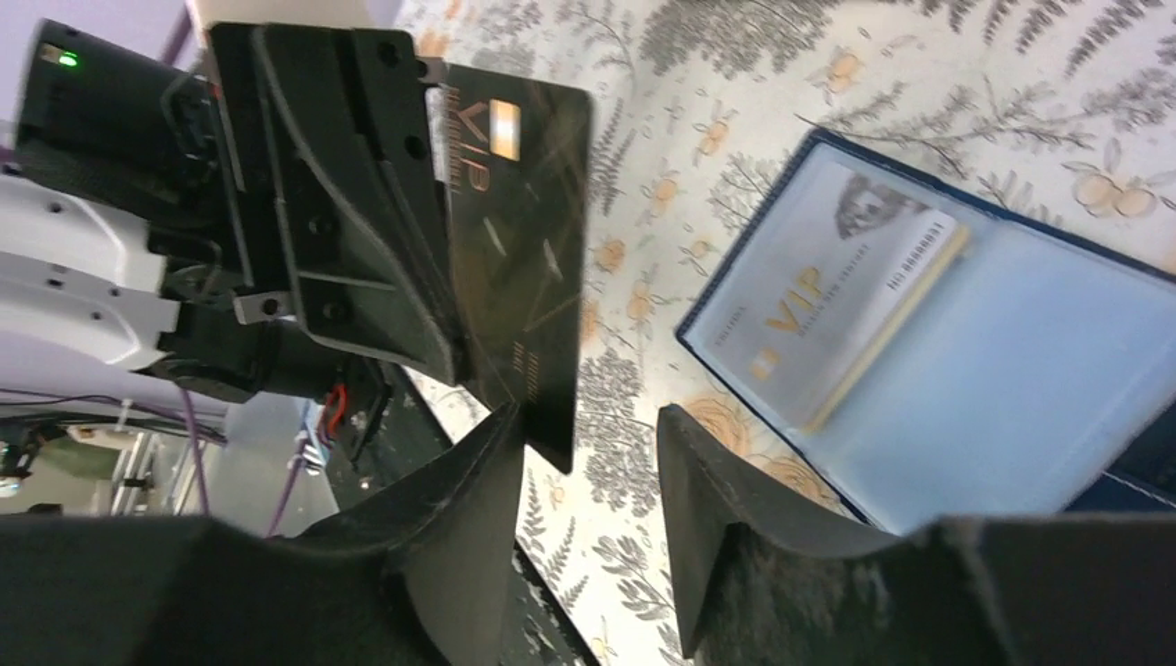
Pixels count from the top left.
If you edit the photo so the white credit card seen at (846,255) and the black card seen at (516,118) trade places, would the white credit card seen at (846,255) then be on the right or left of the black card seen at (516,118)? Left.
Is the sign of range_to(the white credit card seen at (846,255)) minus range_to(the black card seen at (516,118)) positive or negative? Positive.
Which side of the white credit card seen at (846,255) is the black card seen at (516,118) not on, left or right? Right.
